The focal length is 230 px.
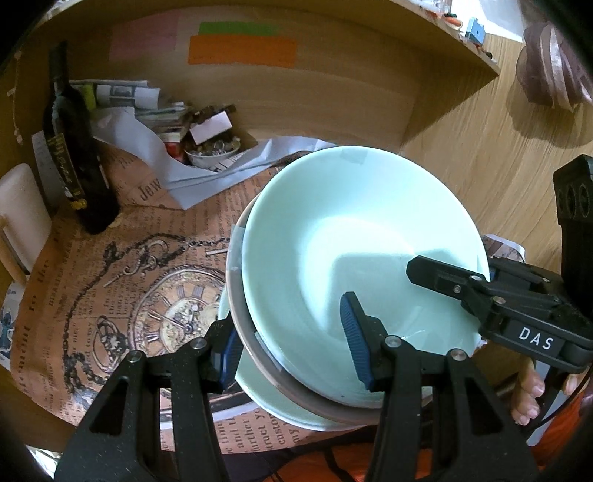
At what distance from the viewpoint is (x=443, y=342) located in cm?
11.0

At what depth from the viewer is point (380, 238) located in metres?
0.159

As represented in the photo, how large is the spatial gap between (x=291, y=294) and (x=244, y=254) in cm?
4.3

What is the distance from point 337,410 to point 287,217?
0.104m

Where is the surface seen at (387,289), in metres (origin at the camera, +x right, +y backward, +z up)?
(0.062, -0.144, -0.034)

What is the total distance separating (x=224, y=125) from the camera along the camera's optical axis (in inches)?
13.72

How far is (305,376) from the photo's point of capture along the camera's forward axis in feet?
0.244

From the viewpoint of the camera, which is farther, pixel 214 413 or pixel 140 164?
pixel 140 164

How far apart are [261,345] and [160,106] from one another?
1.218 ft

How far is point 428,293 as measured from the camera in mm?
135

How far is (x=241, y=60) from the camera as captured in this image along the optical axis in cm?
32.5

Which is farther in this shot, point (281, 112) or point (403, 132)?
point (403, 132)

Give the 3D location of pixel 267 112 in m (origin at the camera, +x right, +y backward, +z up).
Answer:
(-0.060, -0.417, 0.260)

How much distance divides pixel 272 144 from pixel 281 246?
355 mm

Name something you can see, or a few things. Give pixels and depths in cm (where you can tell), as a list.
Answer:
- grey-brown bowl (236, 307): 8.7 cm
- beige mug (18, 207)
- pale green bowl (351, 241): 15.5 cm
- dark bottle (70, 159)

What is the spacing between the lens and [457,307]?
0.117 meters

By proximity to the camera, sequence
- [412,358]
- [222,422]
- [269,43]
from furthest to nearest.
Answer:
1. [269,43]
2. [222,422]
3. [412,358]

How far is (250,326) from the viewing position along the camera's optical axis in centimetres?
8.4
